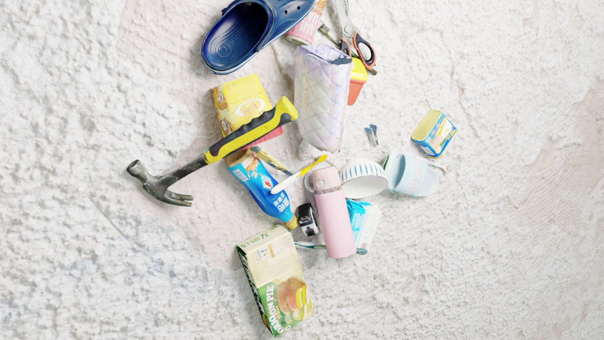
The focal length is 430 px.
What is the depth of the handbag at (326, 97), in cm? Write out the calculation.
Edges: (325, 44), (313, 146)
Actual span across the view ≈ 20.4 cm
Span in pixels = √((325 - 313)² + (146 - 44)²) = 103 px
Depth = focal length × actual span / span in pixels = 430 × 20.4 / 103 = 85.2 cm
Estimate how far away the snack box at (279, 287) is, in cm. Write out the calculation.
Edges: (260, 232), (295, 326)
Actual span across the view ≈ 22.6 cm
Span in pixels = √((295 - 260)² + (326 - 232)²) = 100 px
Depth = focal length × actual span / span in pixels = 430 × 22.6 / 100 = 97.2 cm
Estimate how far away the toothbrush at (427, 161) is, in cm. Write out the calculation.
Edges: (403, 152), (450, 167)
Actual span across the view ≈ 13.1 cm
Span in pixels = √((450 - 403)² + (167 - 152)²) = 49 px
Depth = focal length × actual span / span in pixels = 430 × 13.1 / 49 = 115.0 cm
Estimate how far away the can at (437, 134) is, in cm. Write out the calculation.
Edges: (446, 116), (423, 150)
Actual span across the view ≈ 10.7 cm
Span in pixels = √((446 - 423)² + (150 - 116)²) = 41 px
Depth = focal length × actual span / span in pixels = 430 × 10.7 / 41 = 112.2 cm
